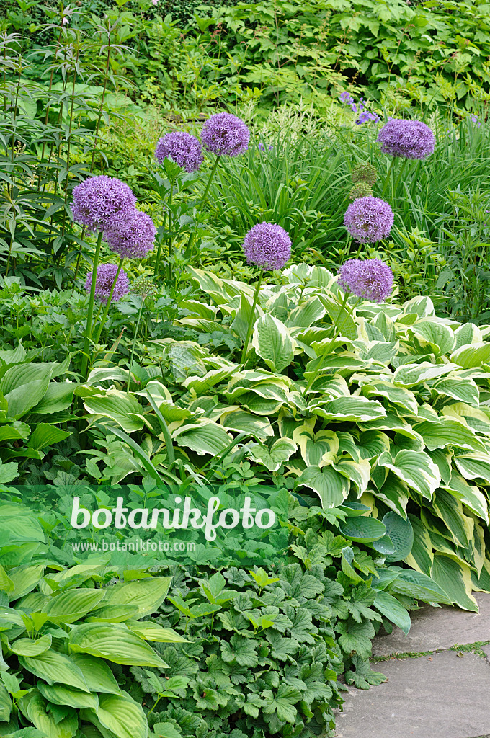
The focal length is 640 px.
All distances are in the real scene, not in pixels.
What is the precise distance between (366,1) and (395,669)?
827cm

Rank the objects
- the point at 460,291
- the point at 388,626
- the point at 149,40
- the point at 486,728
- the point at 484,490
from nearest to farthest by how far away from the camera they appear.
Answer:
the point at 486,728
the point at 388,626
the point at 484,490
the point at 460,291
the point at 149,40

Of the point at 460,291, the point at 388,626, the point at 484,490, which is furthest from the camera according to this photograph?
the point at 460,291

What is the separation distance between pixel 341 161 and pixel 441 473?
298 cm

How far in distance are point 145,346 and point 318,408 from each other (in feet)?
2.67

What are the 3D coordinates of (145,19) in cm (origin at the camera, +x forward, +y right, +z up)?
(770, -120, 422)

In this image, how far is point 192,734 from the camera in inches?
65.5

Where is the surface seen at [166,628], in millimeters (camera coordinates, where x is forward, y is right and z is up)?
(1786, -219, -728)

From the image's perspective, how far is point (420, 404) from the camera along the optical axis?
293cm

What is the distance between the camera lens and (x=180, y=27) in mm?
7992

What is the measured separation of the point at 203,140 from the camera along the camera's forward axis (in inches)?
117

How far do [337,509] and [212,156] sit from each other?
3531 mm

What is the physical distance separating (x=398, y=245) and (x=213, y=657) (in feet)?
10.8

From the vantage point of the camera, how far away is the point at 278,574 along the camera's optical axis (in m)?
2.11

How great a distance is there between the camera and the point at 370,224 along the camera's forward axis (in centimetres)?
261

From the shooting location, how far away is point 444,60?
7301 mm

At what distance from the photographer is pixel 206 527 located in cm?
214

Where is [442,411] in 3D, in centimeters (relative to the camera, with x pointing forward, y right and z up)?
(296, 92, -20)

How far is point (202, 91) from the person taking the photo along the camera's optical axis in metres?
6.34

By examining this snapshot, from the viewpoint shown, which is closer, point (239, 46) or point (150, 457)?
point (150, 457)

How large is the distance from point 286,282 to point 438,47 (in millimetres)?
5829

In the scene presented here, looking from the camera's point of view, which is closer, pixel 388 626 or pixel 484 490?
pixel 388 626

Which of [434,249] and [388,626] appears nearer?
[388,626]
